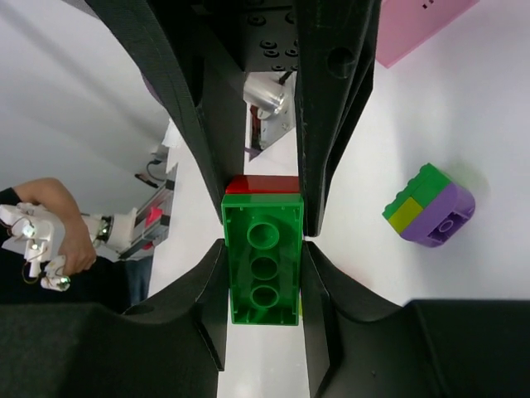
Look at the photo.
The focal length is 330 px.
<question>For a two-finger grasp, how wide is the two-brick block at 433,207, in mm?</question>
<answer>56 millimeters</answer>
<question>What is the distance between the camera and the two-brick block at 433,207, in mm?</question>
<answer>271 millimeters</answer>
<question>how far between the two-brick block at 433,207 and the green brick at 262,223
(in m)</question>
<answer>0.199 meters</answer>
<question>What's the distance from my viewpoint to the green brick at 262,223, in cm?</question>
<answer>12.8 centimeters</answer>
